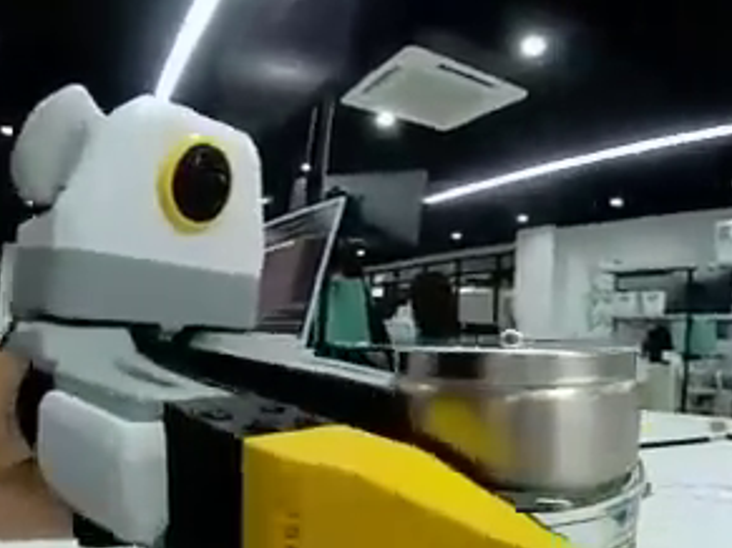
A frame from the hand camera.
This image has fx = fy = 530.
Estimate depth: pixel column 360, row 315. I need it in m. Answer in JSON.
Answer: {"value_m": 2.02}
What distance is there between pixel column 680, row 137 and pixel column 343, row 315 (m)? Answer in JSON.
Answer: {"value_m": 3.10}
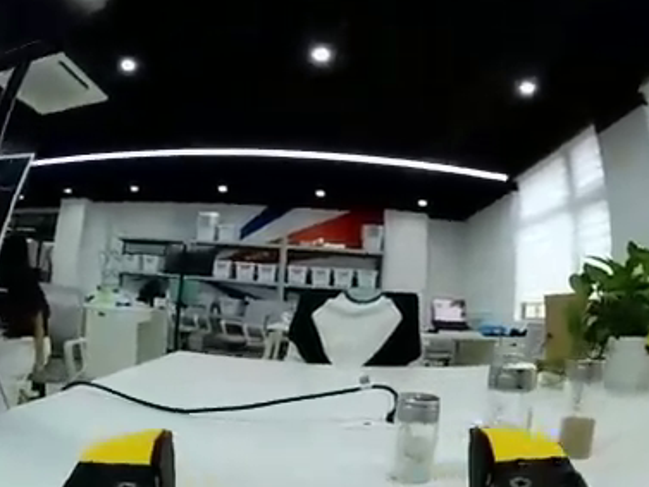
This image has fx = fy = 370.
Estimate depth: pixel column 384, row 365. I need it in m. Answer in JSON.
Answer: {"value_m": 1.12}
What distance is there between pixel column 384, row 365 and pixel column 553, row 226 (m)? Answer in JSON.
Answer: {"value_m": 3.09}
